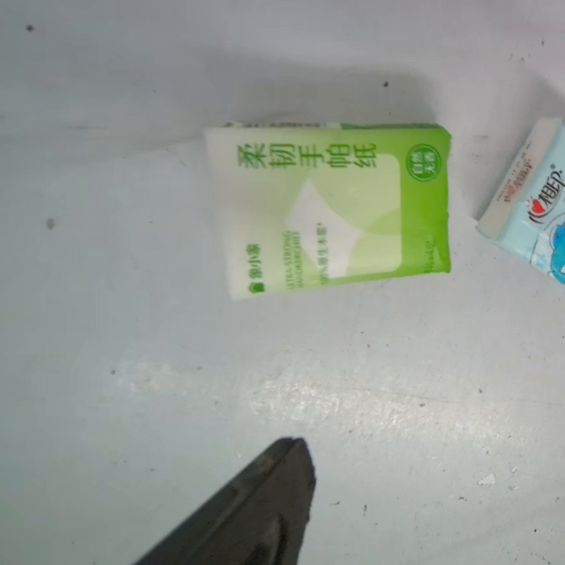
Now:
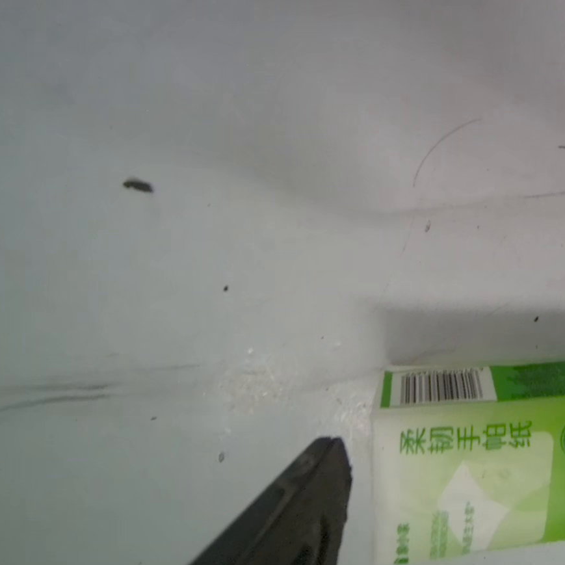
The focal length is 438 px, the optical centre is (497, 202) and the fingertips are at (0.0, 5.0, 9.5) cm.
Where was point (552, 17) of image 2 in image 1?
out of view
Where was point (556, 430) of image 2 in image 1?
[401, 154]
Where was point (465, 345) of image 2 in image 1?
[316, 107]
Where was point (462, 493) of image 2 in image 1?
[311, 213]
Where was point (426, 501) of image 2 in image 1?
[274, 219]
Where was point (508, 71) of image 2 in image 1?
out of view
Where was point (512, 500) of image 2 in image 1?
[363, 222]
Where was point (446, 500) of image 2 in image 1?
[295, 220]
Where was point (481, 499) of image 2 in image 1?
[332, 219]
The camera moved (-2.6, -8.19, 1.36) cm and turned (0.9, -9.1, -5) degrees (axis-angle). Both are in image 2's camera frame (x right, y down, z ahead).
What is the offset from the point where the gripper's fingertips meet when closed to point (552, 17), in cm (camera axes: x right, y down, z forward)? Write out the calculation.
Match in image 1: out of view, so can't triangulate
Depth ~ 13.9 cm
Right of the camera ~ 1.7 cm
Down from the camera ~ -5.5 cm
From the fingertips = (right, down, depth) - fingertips = (1.7, -5.5, 13.9) - (0.0, 5.0, 9.5) = (1.7, -10.5, 4.4) cm
Would closing now pinch that exact spot? no
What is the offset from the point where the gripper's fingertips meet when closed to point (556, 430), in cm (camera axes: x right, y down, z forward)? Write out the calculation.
Match in image 1: (401, 154)
Lens distortion: small
With the camera's turn undone = (401, 154) rotated by (-0.9, 9.1, 5) degrees = (476, 157)
Parallax in y = 157 - 430 = -273 px
Pixels from centre = 157 - 202 = -45 px
Depth = (focal length * move down - pixels from centre * move ahead) / parallax = (438 * (-8.19) - (-45) * 1.36) / (-273) = (-3587.22 - (-61.2)) / (-273) = -3526.02 / (-273) = 12.9 cm
Right of the camera ~ 1.7 cm
Down from the camera ~ 6.3 cm
From the fingertips = (right, down, depth) - fingertips = (1.7, 6.3, 12.9) - (0.0, 5.0, 9.5) = (1.7, 1.3, 3.4) cm
Would closing now pinch that exact spot? no
